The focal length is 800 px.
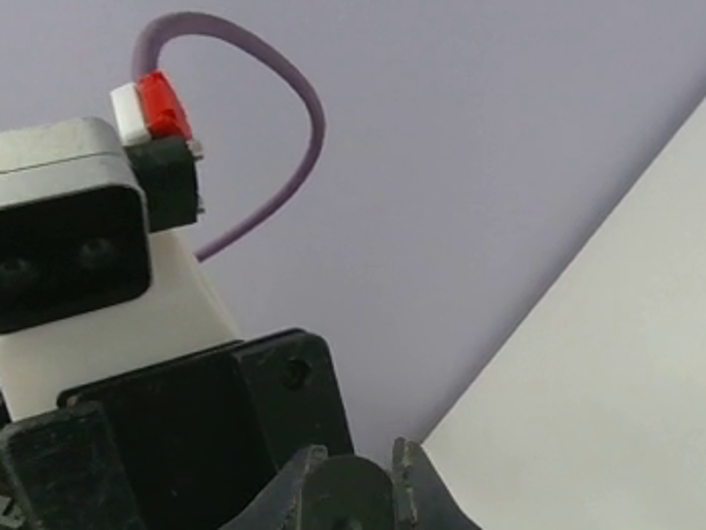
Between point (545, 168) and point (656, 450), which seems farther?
point (545, 168)

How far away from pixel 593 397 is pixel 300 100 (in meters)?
0.363

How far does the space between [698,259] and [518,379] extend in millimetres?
194

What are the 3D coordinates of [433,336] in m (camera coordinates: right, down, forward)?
(0.083, 0.074, 0.809)

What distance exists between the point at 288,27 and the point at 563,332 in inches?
14.16

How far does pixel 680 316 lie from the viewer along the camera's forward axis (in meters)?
0.584

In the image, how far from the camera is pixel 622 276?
27.06 inches

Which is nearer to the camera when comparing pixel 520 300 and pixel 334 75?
pixel 334 75

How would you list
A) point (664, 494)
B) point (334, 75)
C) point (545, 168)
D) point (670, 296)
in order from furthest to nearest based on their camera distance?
1. point (545, 168)
2. point (334, 75)
3. point (670, 296)
4. point (664, 494)

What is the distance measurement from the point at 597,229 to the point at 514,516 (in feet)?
1.094

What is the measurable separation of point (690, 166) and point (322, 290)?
0.354 metres

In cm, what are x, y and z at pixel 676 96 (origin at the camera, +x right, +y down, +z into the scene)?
(31.7, -16.5, 78.8)

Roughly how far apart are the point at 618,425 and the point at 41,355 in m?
0.459

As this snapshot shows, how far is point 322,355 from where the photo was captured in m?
0.204

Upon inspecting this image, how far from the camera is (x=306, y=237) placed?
76.5 cm

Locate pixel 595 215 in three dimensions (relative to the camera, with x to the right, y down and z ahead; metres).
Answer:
(0.245, -0.049, 0.804)

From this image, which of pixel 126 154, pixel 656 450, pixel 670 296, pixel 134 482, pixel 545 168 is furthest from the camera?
pixel 545 168

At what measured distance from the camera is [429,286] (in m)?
0.795

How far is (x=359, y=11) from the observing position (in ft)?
2.377

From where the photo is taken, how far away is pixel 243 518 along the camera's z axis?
0.335 feet

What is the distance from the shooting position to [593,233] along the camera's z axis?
2.643 ft

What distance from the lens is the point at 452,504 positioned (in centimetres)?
10.5
